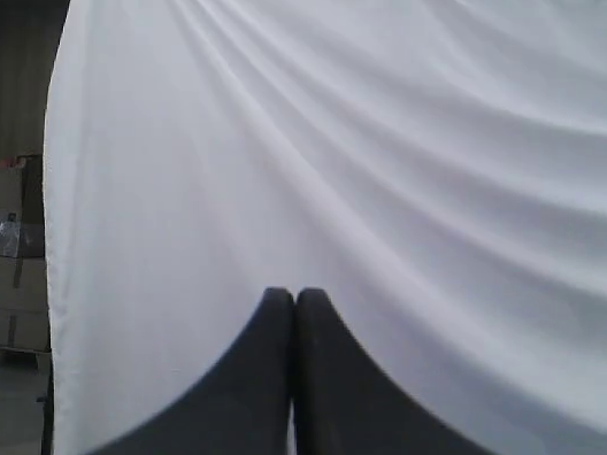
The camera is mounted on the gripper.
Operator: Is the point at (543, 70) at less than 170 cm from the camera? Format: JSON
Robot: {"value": true}
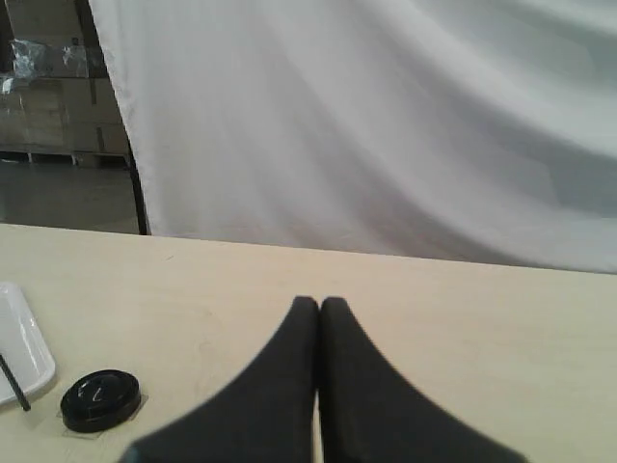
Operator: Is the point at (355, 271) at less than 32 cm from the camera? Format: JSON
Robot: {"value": false}
